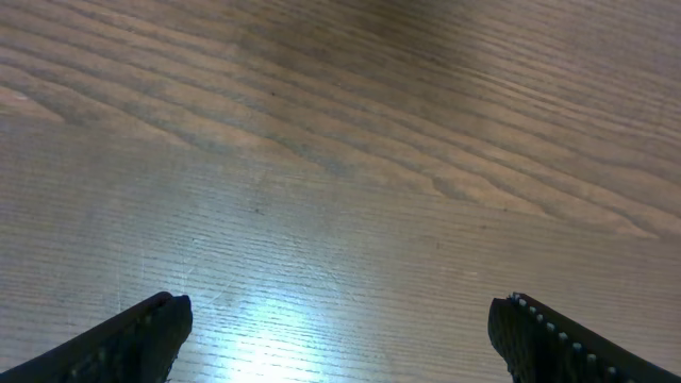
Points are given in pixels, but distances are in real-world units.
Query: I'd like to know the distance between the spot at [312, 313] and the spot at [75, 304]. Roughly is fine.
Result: About 15 centimetres
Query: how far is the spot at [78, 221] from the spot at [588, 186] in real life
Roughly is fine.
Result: About 37 centimetres
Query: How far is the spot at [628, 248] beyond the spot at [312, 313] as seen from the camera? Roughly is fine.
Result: About 4 centimetres
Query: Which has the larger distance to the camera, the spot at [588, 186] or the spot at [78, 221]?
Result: The spot at [588, 186]
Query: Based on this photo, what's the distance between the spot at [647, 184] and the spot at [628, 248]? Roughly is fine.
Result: About 6 centimetres
